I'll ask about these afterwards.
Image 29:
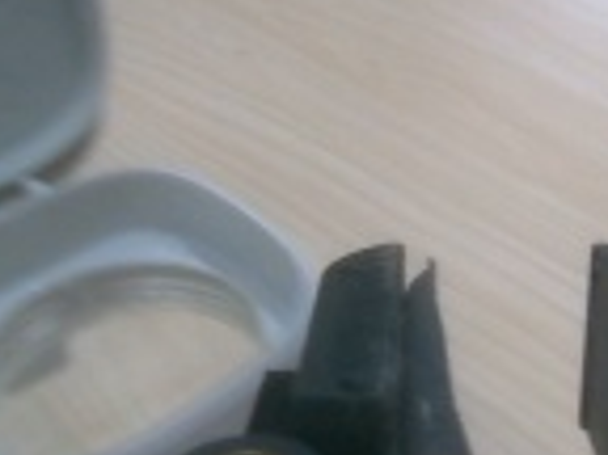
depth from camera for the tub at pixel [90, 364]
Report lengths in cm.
Approximately 31.1 centimetres.
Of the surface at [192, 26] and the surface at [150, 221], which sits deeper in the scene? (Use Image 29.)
The surface at [192, 26].
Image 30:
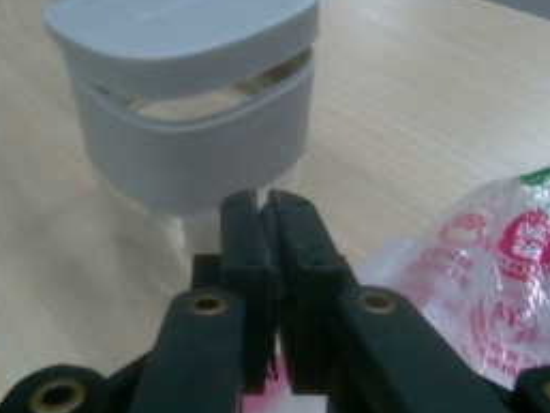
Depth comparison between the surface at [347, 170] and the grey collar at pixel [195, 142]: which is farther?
The surface at [347, 170].
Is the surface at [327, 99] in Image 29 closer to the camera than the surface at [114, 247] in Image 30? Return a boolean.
False
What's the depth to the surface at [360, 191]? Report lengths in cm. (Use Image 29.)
Approximately 37.1 centimetres.
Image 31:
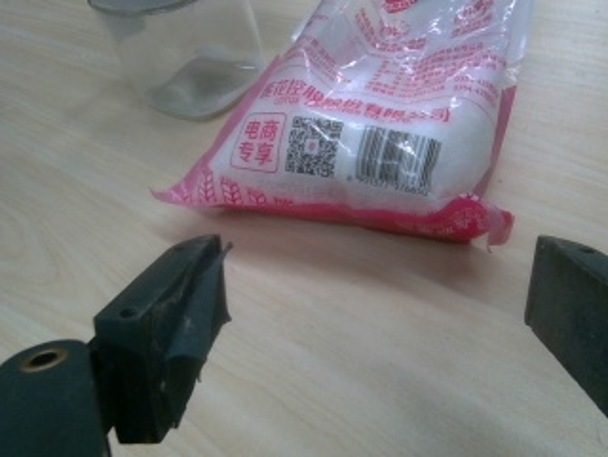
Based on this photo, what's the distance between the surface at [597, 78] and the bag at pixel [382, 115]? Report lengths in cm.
Approximately 15.7 centimetres.
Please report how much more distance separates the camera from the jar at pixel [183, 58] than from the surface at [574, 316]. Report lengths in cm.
Approximately 15.7 centimetres.
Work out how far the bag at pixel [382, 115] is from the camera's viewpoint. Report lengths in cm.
Approximately 15.5 centimetres.
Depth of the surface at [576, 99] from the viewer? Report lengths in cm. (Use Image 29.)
Approximately 41.4 centimetres.
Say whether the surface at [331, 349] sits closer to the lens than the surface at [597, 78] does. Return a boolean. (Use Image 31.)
True
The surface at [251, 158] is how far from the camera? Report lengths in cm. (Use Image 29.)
Approximately 39.2 centimetres.
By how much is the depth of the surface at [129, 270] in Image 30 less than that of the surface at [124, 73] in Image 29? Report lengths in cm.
24.1 centimetres.
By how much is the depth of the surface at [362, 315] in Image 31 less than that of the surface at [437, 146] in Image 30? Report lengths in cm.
13.5 centimetres.
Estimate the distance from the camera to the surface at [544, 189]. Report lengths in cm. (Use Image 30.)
Approximately 19.1 centimetres.
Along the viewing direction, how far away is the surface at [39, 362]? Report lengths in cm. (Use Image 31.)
Approximately 6.5 centimetres.
